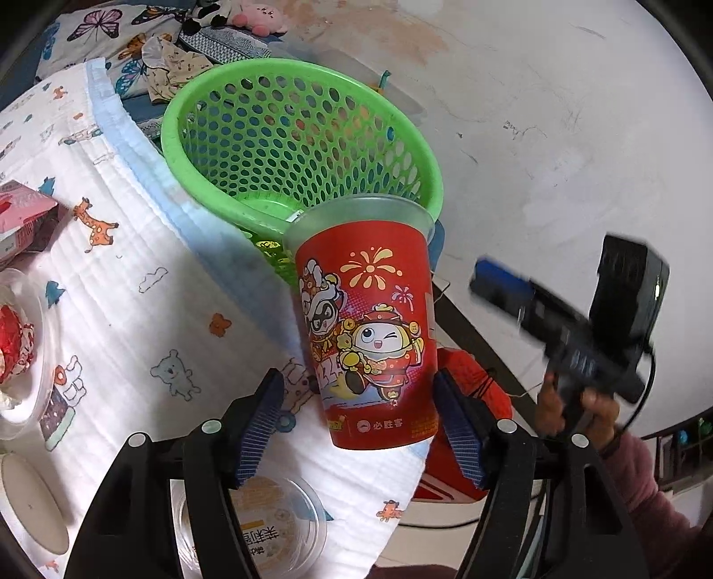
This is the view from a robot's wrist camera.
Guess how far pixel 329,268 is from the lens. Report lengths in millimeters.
119 millimeters

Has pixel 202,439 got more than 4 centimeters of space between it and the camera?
Yes

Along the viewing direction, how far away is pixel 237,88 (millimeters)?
208 millimeters

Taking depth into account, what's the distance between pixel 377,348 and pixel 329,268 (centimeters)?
4.0 centimeters

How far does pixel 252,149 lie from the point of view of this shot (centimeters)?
31.8 centimeters

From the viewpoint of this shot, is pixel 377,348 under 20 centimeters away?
Yes

